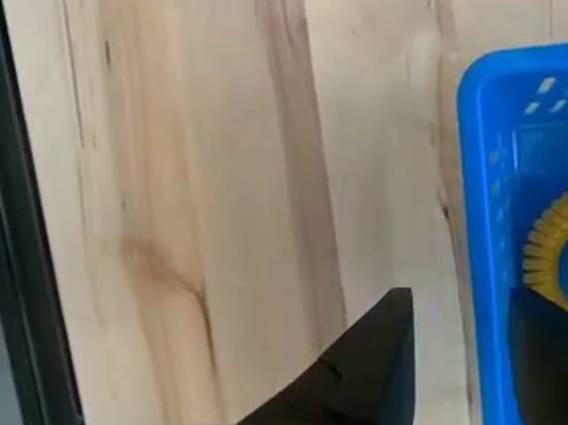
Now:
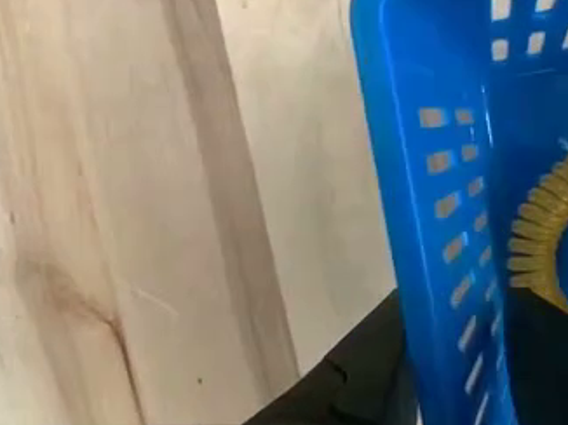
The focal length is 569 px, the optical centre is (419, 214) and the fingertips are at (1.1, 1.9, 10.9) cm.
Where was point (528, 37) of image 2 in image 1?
[555, 102]
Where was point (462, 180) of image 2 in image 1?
[502, 199]
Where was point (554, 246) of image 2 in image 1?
[558, 253]
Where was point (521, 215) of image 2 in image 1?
[536, 228]
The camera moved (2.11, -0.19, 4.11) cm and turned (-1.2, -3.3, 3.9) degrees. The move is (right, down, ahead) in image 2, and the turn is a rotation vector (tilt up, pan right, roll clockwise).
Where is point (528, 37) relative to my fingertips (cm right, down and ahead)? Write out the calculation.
In image 1: (555, 102)
Lens distortion: small
Corrected for the turn = (555, 102) rotated by (1.2, 3.3, -3.9) degrees = (582, 77)
Disparity in x = 582 - 528 = 54 px
Pixels from centre = 582 - 419 = 163 px
Depth = (focal length * move right - pixels from centre * move ahead) / disparity = (569 * 2.11 - 163 * 4.11) / 54 = (1200.59 - 669.93) / 54 = 530.66 / 54 = 9.8 cm
Right of the camera = (x - centre x) * depth / focal length = (528 - 419) * 9.8 / 569 = 1.9 cm
Down from the camera = (y - centre y) * depth / focal length = (37 - 214) * 9.8 / 569 = -3.0 cm
From the fingertips = (right, down, depth) - fingertips = (1.9, -3.0, 9.8) - (1.1, 1.9, 10.9) = (0.8, -4.9, -1.1) cm
Would the fingertips close on that exact spot? no
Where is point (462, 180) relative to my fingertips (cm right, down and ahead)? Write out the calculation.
In image 1: (502, 199)
Lens distortion: small
Corrected for the turn = (502, 199) rotated by (1.2, 3.3, -3.9) degrees = (534, 180)
Disparity in x = 534 - 462 = 72 px
Pixels from centre = 534 - 419 = 115 px
Depth = (focal length * move right - pixels from centre * move ahead) / disparity = (569 * 2.11 - 115 * 4.11) / 72 = (1200.59 - 472.65) / 72 = 727.94 / 72 = 10.1 cm
Right of the camera = (x - centre x) * depth / focal length = (462 - 419) * 10.1 / 569 = 0.8 cm
Down from the camera = (y - centre y) * depth / focal length = (180 - 214) * 10.1 / 569 = -0.6 cm
From the fingertips = (right, down, depth) - fingertips = (0.8, -0.6, 10.1) - (1.1, 1.9, 10.9) = (-0.3, -2.5, -0.8) cm
Would the fingertips close on that exact spot? no
